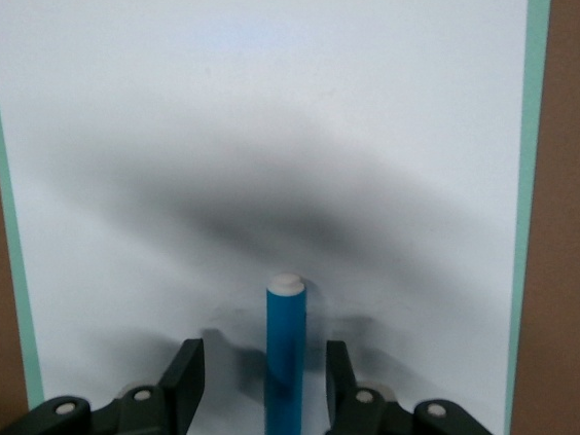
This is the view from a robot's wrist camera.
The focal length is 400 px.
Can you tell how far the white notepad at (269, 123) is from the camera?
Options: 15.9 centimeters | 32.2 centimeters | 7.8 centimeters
15.9 centimeters
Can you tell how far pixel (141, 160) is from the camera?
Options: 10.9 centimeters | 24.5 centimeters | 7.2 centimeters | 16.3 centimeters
16.3 centimeters
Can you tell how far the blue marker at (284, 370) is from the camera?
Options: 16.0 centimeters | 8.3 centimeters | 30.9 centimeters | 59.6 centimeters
16.0 centimeters
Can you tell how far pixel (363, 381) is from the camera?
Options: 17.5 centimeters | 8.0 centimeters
17.5 centimeters
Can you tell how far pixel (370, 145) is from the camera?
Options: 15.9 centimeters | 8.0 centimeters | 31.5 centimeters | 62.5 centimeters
15.9 centimeters
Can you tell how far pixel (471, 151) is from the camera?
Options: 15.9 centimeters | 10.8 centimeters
15.9 centimeters
